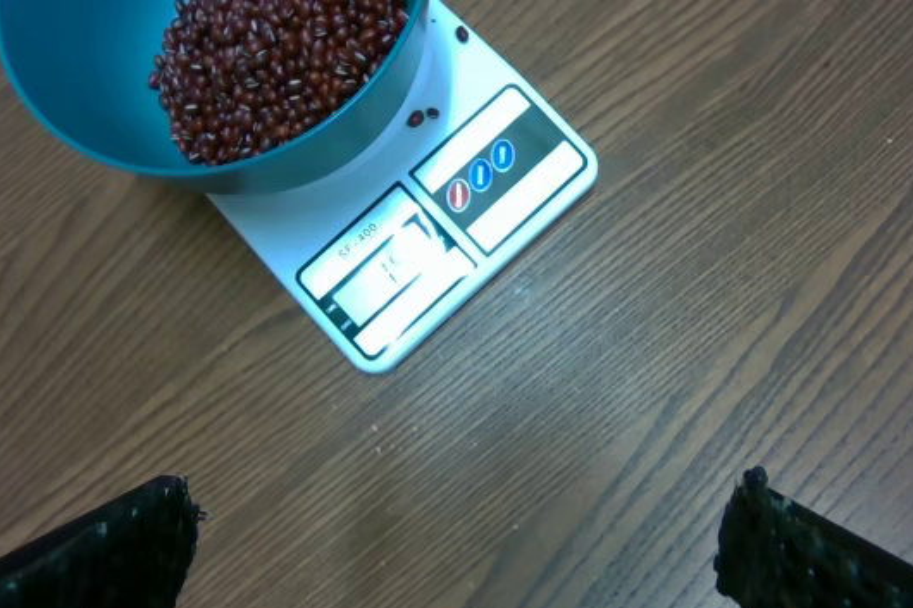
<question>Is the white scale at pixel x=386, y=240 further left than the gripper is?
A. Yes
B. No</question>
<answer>A</answer>
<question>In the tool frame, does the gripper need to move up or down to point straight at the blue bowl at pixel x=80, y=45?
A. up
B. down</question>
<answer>A</answer>
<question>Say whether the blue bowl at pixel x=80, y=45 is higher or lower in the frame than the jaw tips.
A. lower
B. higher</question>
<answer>B</answer>
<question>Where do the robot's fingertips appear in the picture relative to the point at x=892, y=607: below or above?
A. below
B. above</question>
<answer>B</answer>
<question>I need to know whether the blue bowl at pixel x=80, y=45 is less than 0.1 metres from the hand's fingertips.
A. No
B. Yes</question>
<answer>A</answer>
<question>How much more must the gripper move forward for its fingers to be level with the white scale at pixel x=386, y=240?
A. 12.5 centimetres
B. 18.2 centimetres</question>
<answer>B</answer>
